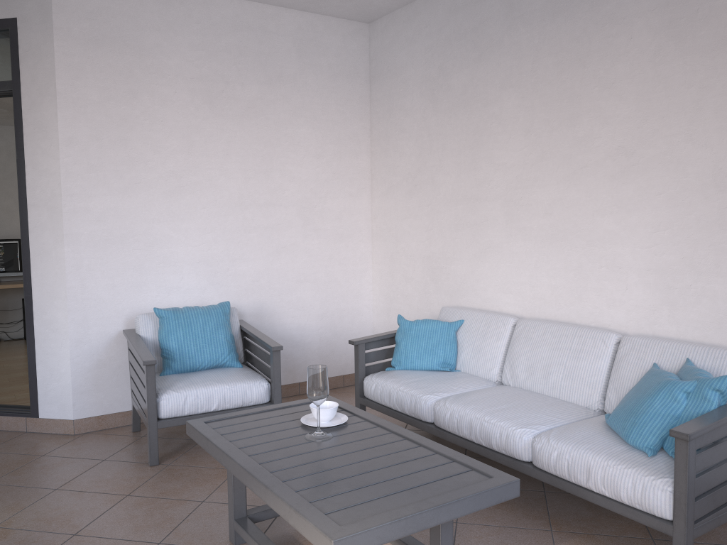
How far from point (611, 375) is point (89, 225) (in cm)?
317

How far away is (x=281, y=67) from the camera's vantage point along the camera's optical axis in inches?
182

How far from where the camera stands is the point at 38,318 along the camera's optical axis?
3.98 m

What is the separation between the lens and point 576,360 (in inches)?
125

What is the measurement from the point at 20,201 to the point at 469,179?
9.36ft

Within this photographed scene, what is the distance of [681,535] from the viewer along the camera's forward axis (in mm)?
2174

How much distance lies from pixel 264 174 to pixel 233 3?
119cm

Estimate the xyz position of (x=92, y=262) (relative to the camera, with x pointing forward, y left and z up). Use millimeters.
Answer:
(3997, 1720, 61)

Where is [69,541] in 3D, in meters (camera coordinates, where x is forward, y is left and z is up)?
(2.65, 1.23, -1.13)

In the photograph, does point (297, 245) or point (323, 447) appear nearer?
point (323, 447)

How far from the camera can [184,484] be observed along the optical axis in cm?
321

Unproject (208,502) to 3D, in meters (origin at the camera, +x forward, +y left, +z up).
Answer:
(2.99, 0.74, -1.10)

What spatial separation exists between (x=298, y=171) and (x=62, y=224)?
1685 mm

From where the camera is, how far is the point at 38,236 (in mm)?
3935

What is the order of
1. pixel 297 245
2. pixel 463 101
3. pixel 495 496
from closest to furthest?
pixel 495 496 → pixel 463 101 → pixel 297 245

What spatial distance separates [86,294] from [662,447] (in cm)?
334

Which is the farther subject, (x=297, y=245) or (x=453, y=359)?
(x=297, y=245)

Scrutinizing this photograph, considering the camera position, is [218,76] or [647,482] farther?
[218,76]

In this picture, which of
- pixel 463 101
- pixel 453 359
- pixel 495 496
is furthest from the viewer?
pixel 463 101

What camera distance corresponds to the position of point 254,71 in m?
4.51

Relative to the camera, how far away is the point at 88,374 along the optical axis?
4023 millimetres

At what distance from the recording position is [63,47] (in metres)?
3.84

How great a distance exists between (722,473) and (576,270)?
1.41 meters
